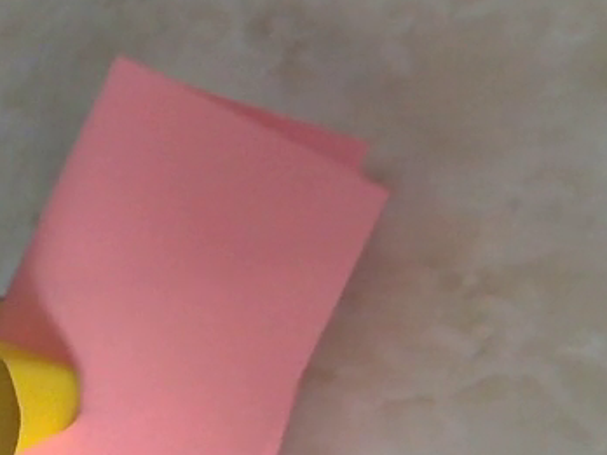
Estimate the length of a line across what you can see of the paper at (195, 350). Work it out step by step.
True size: about 8.8 cm
Endpoints: (16, 279), (293, 389)
Size in the image = sqrt((293 - 16)^2 + (389 - 279)^2) = 298 px
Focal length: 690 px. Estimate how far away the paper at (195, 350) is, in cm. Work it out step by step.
Distance from the camera = focal length * true size / size in the image = 690 * 8.8 / 298 = 20.4 cm
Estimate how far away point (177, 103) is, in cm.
20.5
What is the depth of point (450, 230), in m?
0.233
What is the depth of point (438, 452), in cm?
21.4
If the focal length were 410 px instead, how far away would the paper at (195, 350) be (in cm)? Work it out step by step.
Distance from the camera = focal length * true size / size in the image = 410 * 8.8 / 298 = 12.1 cm
